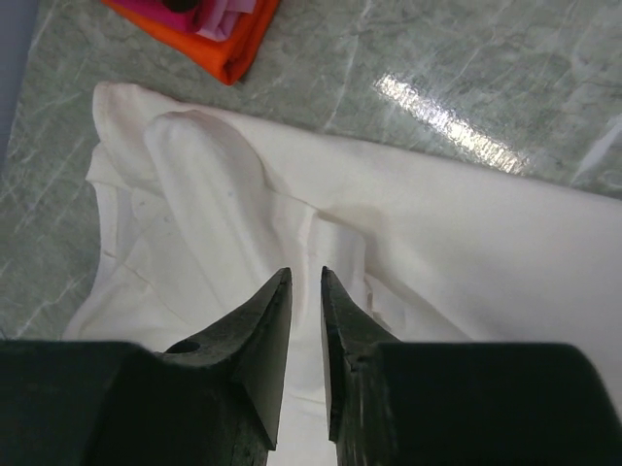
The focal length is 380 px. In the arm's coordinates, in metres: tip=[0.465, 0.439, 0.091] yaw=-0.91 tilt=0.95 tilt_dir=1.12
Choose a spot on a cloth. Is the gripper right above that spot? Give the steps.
Cloth: pixel (454, 251)
Spot straight below the gripper: (361, 262)
Gap right in the image ≈ 0.041 m
Gap up in the image ≈ 0.005 m
Image right, in the arm's axes = (cos(yaw), sin(yaw)) = (cos(-0.91), sin(-0.91)) = (0.614, -0.790)
Image up, in the arm's axes = (-sin(yaw), cos(yaw)) = (0.790, 0.614)
Move = gap right × image right + gap up × image up = 0.041 × (0.614, -0.790) + 0.005 × (0.790, 0.614) = (0.029, -0.029) m
Target = tip + move = (0.465, 0.439) + (0.029, -0.029) = (0.494, 0.410) m
Length of the move = √(0.029² + (-0.029)²) = 0.041 m
Lined up (within 0.02 m)? 0.041 ≥ 0.02, so no
